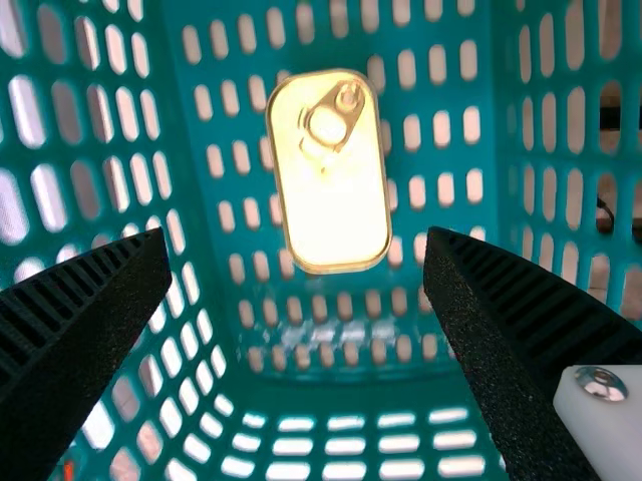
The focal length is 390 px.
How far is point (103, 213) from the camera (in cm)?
18.6
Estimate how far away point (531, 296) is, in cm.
8.9
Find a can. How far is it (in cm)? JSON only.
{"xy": [332, 200], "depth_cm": 20.7}
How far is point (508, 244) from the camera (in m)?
0.245
